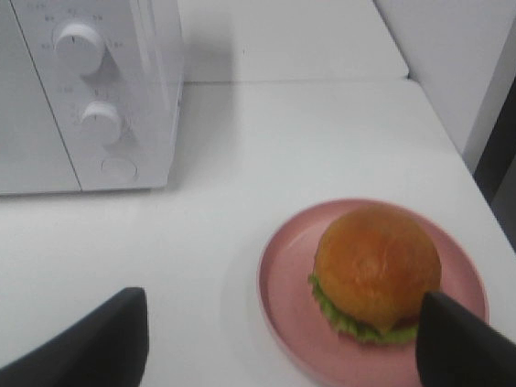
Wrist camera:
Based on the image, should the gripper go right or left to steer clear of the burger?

left

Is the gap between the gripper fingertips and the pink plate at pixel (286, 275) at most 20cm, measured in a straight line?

no

